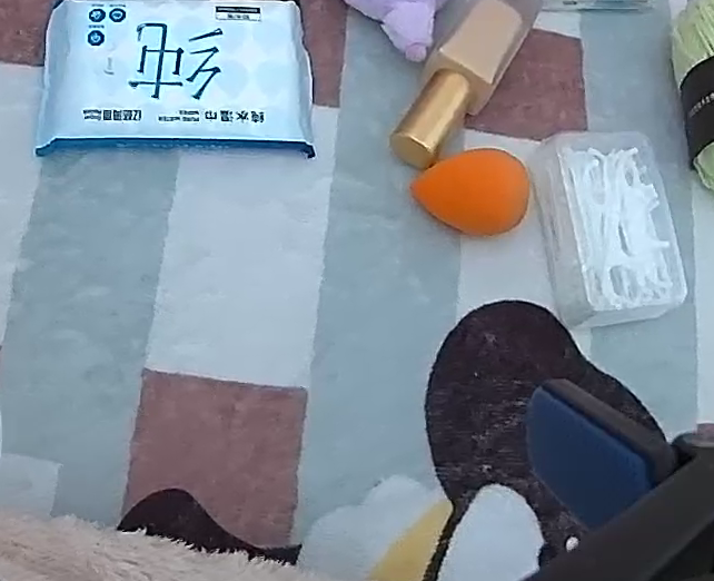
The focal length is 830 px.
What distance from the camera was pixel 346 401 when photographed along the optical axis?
0.33m

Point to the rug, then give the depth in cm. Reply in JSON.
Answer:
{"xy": [68, 289], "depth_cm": 31.3}

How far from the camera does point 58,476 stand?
29.4 centimetres

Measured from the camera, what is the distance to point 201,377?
0.32 m

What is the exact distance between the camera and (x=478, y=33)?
35.5 centimetres

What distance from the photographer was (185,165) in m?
0.34

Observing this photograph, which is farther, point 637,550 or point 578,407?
point 578,407

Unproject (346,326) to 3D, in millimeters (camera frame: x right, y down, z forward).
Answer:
(-4, 15, 335)

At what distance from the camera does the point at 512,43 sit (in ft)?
1.17

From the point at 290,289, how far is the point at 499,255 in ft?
0.31

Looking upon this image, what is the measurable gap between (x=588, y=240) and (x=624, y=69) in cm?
9.9

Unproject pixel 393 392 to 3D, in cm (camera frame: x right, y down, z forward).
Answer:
(1.5, 4.1, 33.4)

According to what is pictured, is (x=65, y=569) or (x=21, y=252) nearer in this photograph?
(x=65, y=569)

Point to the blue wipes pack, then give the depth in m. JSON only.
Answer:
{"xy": [176, 76], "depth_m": 0.340}

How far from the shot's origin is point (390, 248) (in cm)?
34.9

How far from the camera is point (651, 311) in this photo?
367 millimetres

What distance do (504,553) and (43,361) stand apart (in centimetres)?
20.0

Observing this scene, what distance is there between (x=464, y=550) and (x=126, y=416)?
14.4cm
